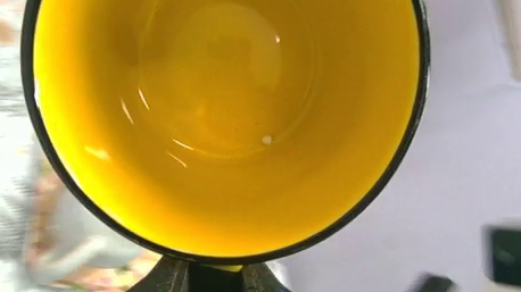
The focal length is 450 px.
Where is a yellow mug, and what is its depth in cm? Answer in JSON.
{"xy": [225, 73], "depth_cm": 15.7}
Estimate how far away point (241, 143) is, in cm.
16.3
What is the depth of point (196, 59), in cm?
15.7
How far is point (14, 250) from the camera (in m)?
0.415
